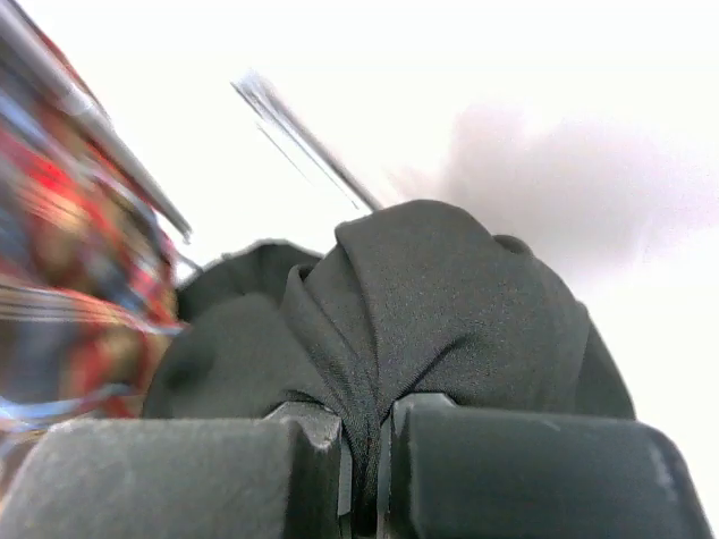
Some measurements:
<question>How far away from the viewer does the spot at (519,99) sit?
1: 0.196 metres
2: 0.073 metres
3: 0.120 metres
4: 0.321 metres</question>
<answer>4</answer>
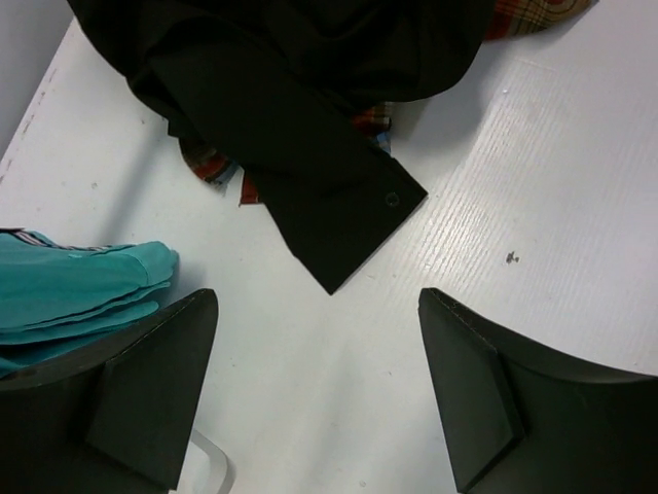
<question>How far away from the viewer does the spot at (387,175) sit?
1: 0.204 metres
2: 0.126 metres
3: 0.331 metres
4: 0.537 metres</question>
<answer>3</answer>
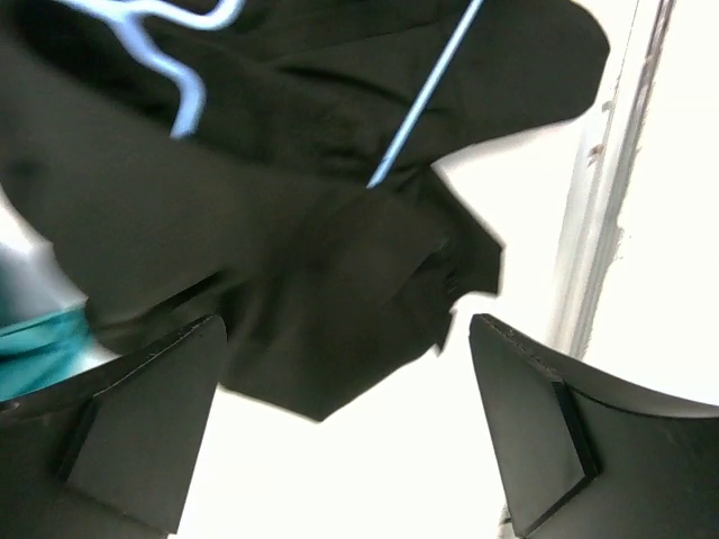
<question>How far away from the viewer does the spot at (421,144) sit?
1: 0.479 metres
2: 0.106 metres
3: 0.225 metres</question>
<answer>3</answer>
